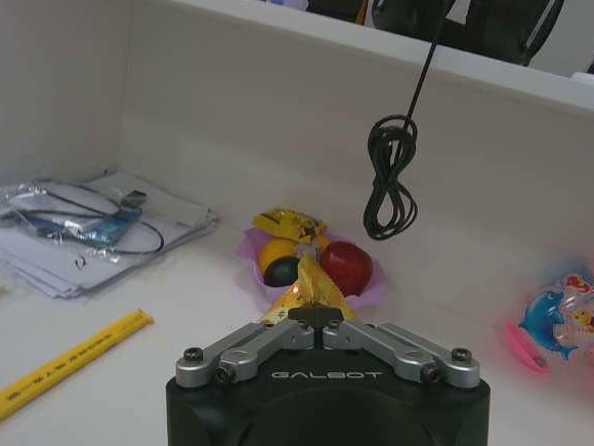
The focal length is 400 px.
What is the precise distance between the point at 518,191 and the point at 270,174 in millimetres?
378

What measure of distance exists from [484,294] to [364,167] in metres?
0.275

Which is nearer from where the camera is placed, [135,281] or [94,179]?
[135,281]

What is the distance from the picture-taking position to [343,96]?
1.984ft

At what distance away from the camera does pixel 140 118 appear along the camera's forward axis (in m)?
0.725

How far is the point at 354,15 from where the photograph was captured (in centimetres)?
48.0

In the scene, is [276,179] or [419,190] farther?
[276,179]

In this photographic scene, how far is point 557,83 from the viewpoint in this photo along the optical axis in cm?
31.6

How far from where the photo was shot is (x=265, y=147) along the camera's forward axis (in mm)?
667

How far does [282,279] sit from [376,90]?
1.008ft

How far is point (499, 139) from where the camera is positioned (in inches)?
21.97

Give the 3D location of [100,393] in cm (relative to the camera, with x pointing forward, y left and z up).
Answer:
(35.2, 17.4, -15.1)

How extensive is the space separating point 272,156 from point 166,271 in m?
0.256

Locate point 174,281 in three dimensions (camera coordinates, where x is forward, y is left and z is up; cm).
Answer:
(53.2, 16.3, -7.8)

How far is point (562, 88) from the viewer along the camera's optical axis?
1.037 ft

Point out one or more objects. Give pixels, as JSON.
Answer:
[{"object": "yellow snack packet", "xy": [305, 290]}]

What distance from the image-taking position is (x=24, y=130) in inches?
22.07

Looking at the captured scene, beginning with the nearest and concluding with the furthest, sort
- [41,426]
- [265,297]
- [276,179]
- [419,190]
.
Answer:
1. [41,426]
2. [265,297]
3. [419,190]
4. [276,179]
